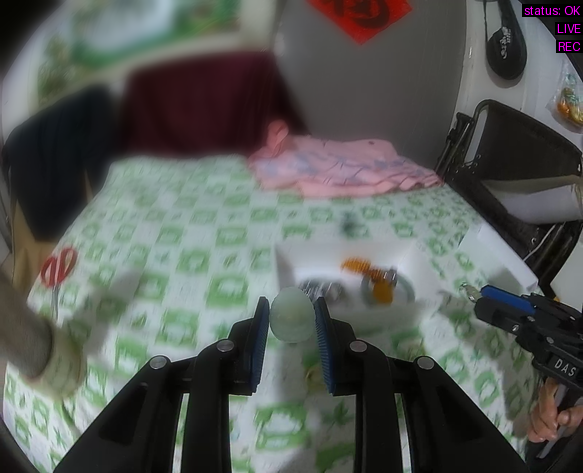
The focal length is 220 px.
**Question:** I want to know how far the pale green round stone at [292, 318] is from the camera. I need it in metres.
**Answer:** 0.125 m

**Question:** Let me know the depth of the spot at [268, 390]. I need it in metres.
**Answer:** 0.162 m

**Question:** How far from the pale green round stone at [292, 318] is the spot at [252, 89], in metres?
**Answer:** 0.526 m

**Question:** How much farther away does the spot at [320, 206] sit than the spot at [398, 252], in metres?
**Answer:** 0.109 m

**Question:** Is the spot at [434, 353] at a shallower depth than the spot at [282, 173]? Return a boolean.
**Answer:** True

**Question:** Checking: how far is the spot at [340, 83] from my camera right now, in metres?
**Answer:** 0.604 m

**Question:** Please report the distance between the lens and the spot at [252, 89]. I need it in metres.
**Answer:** 0.430 m

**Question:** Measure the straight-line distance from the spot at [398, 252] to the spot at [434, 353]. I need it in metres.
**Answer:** 0.140 m

